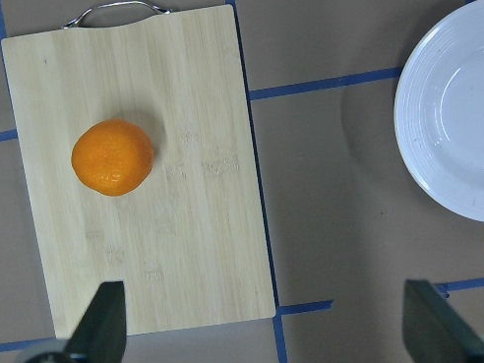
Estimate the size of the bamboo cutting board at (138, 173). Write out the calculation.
Real size ≈ 32.8 cm
Edges: (117, 27), (162, 330)
Apparent size = √((162 − 117)² + (330 − 27)²) = 306 px
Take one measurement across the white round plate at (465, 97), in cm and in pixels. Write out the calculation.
Real size ≈ 20.7 cm
Edges: (465, 6), (465, 216)
Apparent size = 216 − 6 = 210 px
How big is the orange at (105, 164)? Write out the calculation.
Real size ≈ 7.3 cm
Edges: (85, 184), (141, 129)
Apparent size = √((141 − 85)² + (184 − 129)²) = 78 px
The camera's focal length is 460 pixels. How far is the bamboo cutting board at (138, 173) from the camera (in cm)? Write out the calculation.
Distance = focal length × real size ÷ apparent size = 460 × 32.8 ÷ 306 = 49.3 cm
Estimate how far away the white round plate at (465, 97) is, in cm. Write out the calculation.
Distance = focal length × real size ÷ apparent size = 460 × 20.7 ÷ 210 = 45.3 cm
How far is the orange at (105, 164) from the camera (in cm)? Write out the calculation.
Distance = focal length × real size ÷ apparent size = 460 × 7.3 ÷ 78 = 43.1 cm
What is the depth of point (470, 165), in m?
0.471
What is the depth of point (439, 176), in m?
0.457
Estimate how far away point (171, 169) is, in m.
0.482
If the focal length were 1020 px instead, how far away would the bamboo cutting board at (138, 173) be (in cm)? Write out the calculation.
Distance = focal length × real size ÷ apparent size = 1020 × 32.8 ÷ 306 = 109.3 cm
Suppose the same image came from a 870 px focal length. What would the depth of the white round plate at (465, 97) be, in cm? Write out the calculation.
Distance = focal length × real size ÷ apparent size = 870 × 20.7 ÷ 210 = 85.8 cm
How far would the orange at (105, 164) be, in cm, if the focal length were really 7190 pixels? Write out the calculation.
Distance = focal length × real size ÷ apparent size = 7190 × 7.3 ÷ 78 = 672.9 cm
